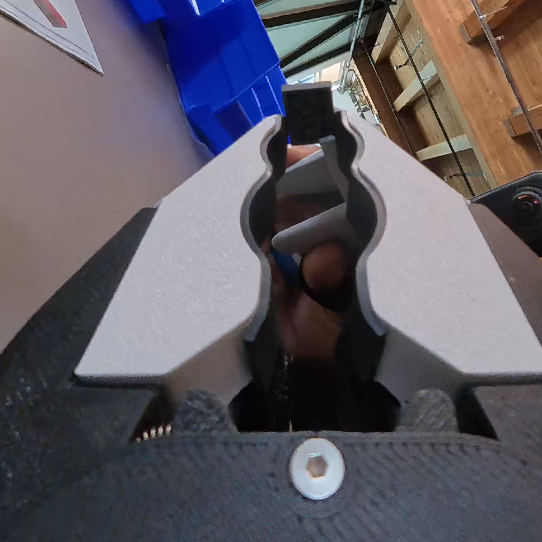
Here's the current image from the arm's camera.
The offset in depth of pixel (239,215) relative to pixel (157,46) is -320 mm.
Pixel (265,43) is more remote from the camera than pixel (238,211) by 299 mm.
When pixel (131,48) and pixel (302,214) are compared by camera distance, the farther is pixel (131,48).
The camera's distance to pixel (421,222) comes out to 88 mm.
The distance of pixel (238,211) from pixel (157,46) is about 396 mm.
